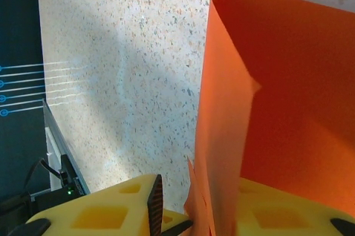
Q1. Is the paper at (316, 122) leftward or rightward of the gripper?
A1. Confirmed: right.

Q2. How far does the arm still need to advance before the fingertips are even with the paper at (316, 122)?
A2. The paper at (316, 122): 1.6 cm.

